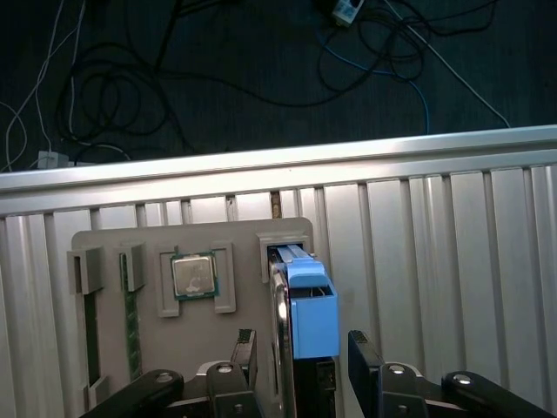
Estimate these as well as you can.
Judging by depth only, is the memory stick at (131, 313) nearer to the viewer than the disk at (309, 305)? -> no
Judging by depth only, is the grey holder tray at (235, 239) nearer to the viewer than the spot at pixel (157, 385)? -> no
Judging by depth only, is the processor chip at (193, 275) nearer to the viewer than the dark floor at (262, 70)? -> yes
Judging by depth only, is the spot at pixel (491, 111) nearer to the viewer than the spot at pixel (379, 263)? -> no
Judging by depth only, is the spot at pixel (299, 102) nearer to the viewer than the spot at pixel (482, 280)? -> no
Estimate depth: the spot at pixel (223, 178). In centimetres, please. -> about 30.9 cm
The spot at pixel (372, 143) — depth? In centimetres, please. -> about 31.3 cm
